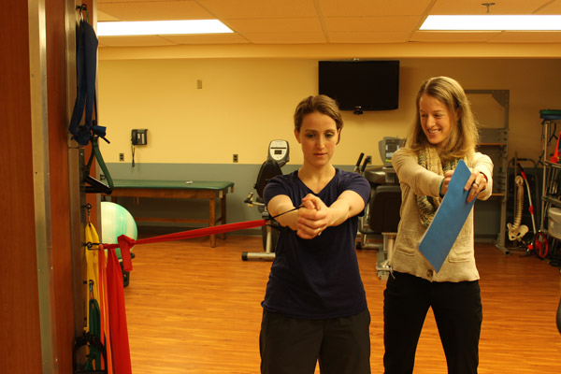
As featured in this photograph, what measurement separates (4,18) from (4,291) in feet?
3.12

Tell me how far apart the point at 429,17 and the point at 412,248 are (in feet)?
10.9

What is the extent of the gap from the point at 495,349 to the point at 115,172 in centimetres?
565

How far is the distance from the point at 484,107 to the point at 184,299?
4.54 metres

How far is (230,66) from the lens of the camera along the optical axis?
6941mm

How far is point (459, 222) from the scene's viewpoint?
1.61 metres

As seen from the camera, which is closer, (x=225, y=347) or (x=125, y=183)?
(x=225, y=347)

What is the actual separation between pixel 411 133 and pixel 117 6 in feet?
10.7

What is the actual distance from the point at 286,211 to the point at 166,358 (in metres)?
2.09

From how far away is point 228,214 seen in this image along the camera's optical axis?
284 inches

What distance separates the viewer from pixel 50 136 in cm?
182

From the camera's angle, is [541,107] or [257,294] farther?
[541,107]

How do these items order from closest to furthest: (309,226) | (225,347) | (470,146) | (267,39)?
(309,226) → (470,146) → (225,347) → (267,39)

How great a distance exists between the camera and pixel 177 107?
23.3 feet

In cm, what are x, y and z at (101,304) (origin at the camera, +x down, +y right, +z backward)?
(47, -72, -205)

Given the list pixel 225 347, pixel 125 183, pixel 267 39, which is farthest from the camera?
pixel 125 183

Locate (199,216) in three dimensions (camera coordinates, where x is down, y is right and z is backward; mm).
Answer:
(416, -1141, -7184)

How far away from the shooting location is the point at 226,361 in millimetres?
3170

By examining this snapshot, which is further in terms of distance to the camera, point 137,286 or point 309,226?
point 137,286

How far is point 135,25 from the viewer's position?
5.11m

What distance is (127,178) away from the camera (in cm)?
731

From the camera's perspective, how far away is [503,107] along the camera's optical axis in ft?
21.4

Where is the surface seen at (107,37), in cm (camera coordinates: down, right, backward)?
(-165, -192, -564)
